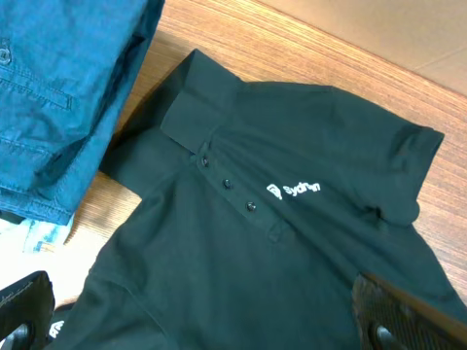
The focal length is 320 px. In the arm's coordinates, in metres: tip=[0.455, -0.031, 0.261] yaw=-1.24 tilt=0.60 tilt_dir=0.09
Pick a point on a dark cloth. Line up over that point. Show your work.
Dark cloth: pixel (233, 259)
Where the gripper would land: (166, 233)
Gap right in the image ≈ 0.079 m
Gap up in the image ≈ -0.030 m
Image right, in the arm's axes = (cos(yaw), sin(yaw)) = (cos(-1.24), sin(-1.24)) = (0.325, -0.946)
Image up, in the arm's axes = (-sin(yaw), cos(yaw)) = (0.946, 0.325)
Move = gap right × image right + gap up × image up = 0.079 × (0.325, -0.946) + (-0.030) × (0.946, 0.325) = (-0.003, -0.084) m
New position = tip + move = (0.455, -0.031) + (-0.003, -0.084) = (0.452, -0.115) m
Distance to move = √((-0.003)² + (-0.084)²) = 0.084 m
Already lined up (within 0.02 m)? 0.084 ≥ 0.02, so no
